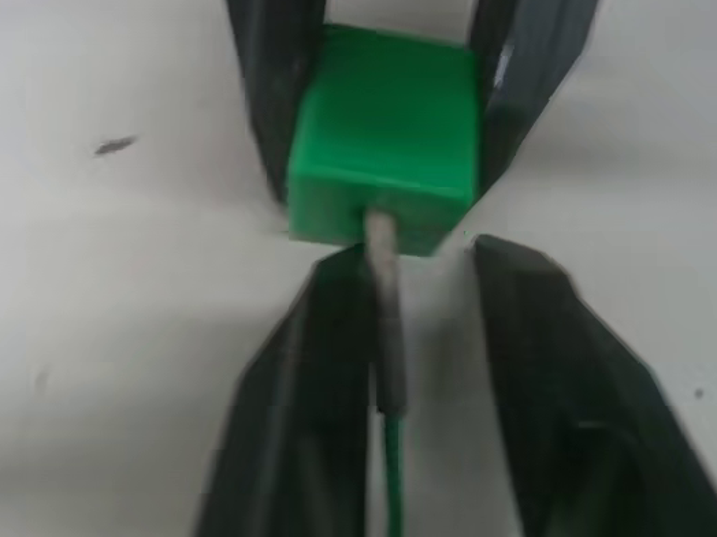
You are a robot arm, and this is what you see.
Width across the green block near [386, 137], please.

1.1 in

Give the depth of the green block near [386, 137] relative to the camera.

3.3 in

